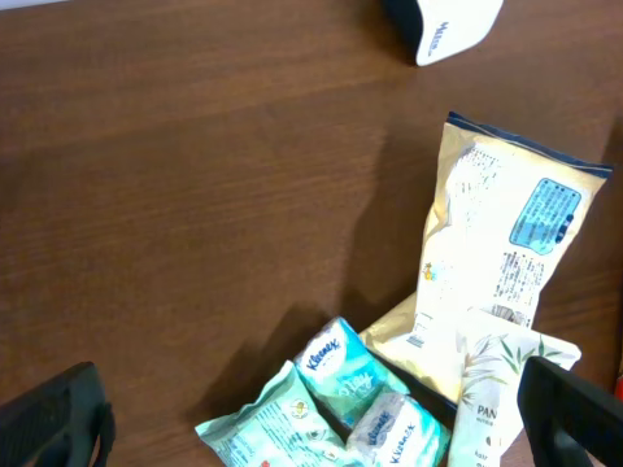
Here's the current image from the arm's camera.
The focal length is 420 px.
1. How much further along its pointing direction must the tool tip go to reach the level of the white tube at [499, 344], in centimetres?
17 centimetres.
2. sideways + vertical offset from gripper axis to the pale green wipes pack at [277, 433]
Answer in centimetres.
Left 3 centimetres, then down 18 centimetres.
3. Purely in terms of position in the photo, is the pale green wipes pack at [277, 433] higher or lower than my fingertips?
Lower.
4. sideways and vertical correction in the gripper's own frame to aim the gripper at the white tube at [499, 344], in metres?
Right 0.13 metres, then down 0.13 metres.
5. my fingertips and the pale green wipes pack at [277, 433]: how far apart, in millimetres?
219 millimetres.
